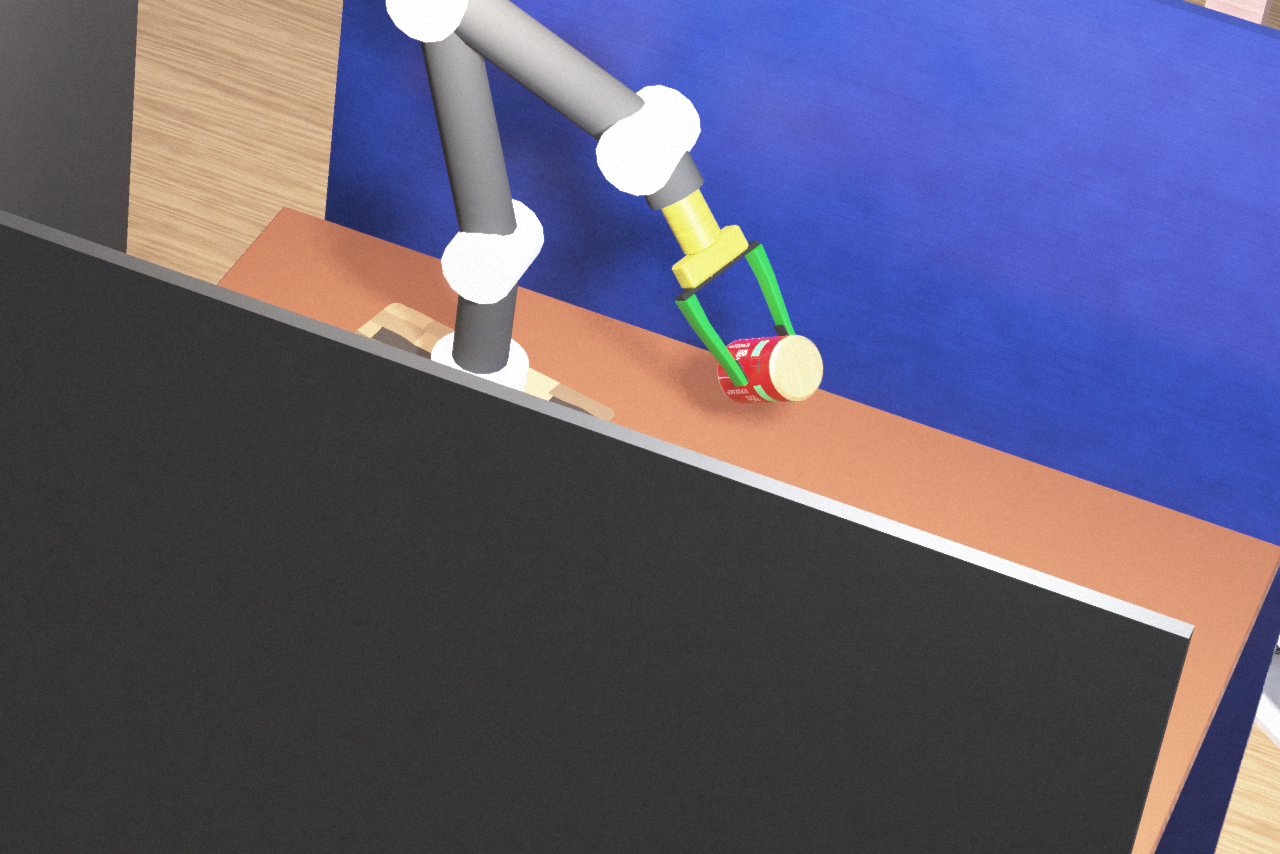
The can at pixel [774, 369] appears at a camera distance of 4.44 metres.
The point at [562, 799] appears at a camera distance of 4.03 metres.
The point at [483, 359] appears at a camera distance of 4.62 metres.
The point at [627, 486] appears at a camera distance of 3.76 metres.
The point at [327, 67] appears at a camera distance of 6.76 metres.
